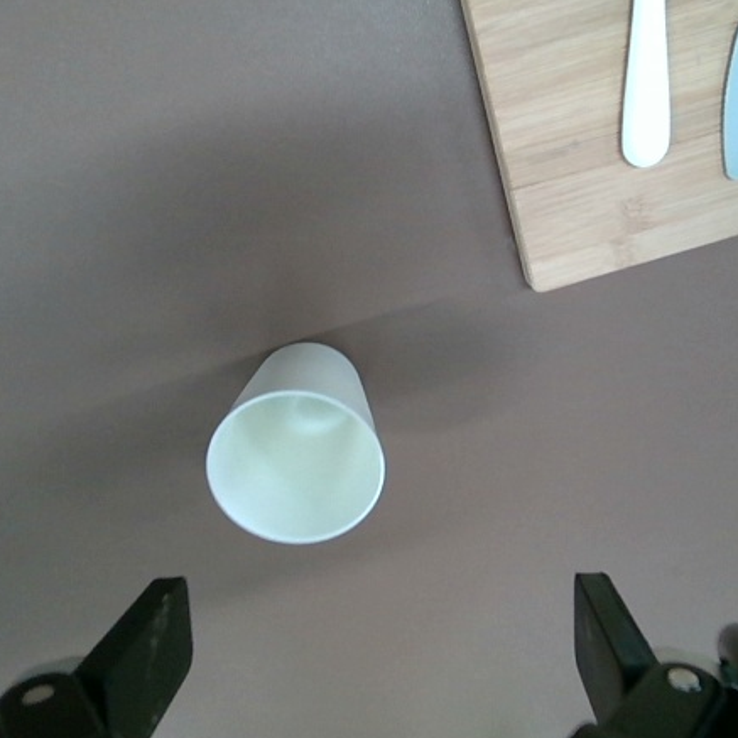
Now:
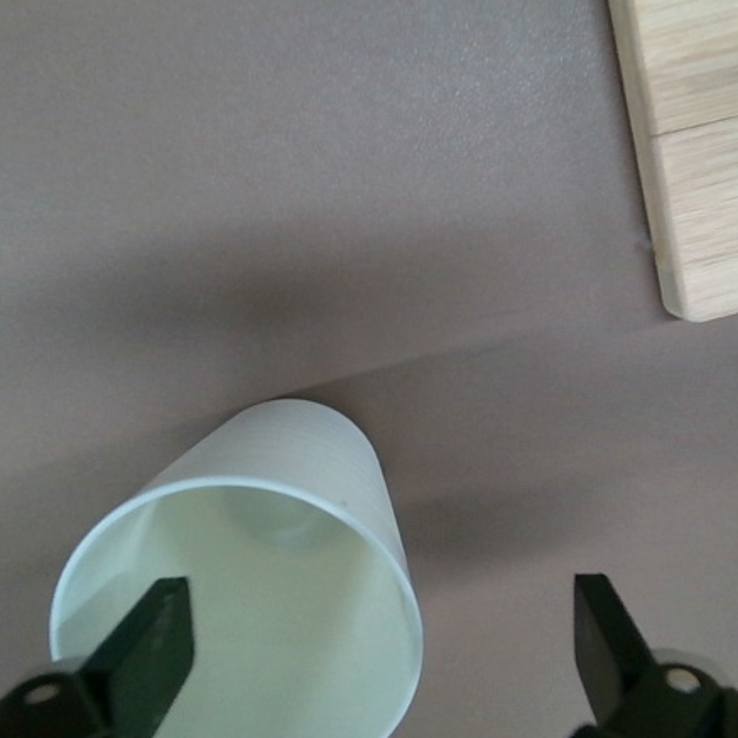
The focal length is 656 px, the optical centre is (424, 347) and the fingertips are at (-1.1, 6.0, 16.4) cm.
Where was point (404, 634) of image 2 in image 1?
[376, 463]
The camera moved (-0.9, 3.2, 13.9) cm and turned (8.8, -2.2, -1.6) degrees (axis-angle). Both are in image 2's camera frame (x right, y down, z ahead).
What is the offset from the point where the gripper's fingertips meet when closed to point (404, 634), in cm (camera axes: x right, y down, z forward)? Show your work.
Match in image 1: (376, 463)
Lens distortion: small
Without the rotation = (376, 463) rotated by (-8.8, 2.2, 1.6) degrees = (395, 569)
Shift in y = 569 - 634 = -65 px
Pixels from centre = 569 - 347 = 222 px
Depth = (focal length * move down - pixels from centre * move ahead) / shift = (656 * 3.2 - 222 * 13.9) / (-65) = (2099.2 - 3085.8) / (-65) = -986.6 / (-65) = 15.2 cm
Right of the camera = (x - centre x) * depth / focal length = (404 - 424) * 15.2 / 656 = -0.5 cm
Down from the camera = (y - centre y) * depth / focal length = (634 - 347) * 15.2 / 656 = 6.6 cm
Offset = (right, down, depth) - fingertips = (-0.5, 6.6, 15.2) - (-1.1, 6.0, 16.4) = (0.6, 0.6, -1.2) cm
Would closing now pinch that exact spot? yes
